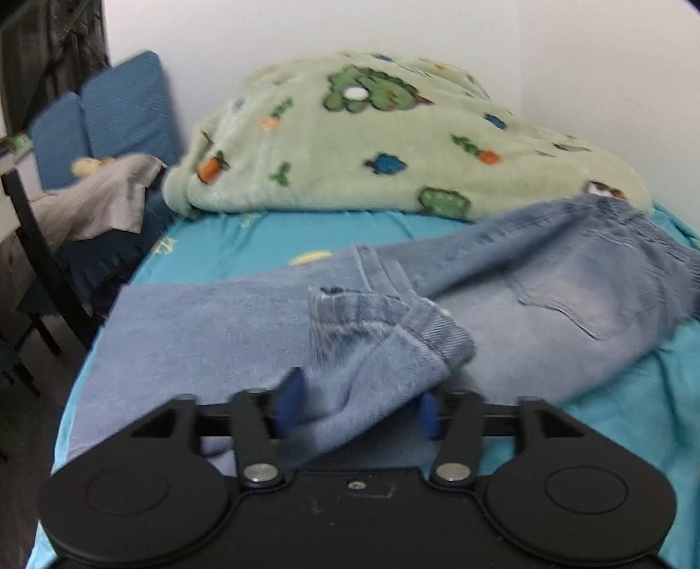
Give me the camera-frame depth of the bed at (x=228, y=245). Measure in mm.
About 424 mm

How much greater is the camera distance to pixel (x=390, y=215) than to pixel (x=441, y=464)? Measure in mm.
About 358 mm

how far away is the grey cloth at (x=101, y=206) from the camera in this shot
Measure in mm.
About 567 mm

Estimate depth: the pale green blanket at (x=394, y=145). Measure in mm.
About 444 mm

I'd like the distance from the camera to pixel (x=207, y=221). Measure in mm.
About 499 mm

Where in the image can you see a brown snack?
Not in view

